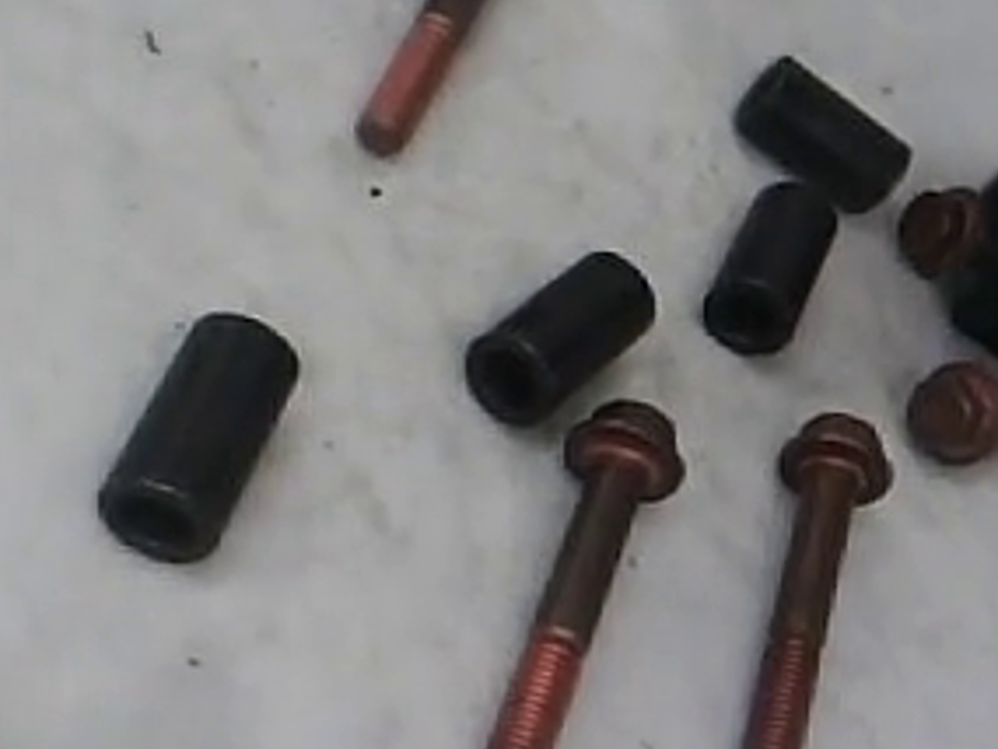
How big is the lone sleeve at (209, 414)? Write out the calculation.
Real size ≈ 3.7 cm
Endpoints: (140, 554), (257, 319)
Size in the image = sqrt((257 - 140)^2 + (554 - 319)^2) = 263 px
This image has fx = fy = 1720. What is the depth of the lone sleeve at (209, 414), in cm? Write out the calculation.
Depth = focal length * real size / size in the image = 1720 * 3.7 / 263 = 24.2 cm
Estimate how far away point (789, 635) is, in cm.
28.5
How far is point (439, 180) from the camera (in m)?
0.304
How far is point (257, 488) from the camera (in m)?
0.254
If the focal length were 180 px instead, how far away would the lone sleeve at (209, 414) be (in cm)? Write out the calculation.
Depth = focal length * real size / size in the image = 180 * 3.7 / 263 = 2.5 cm
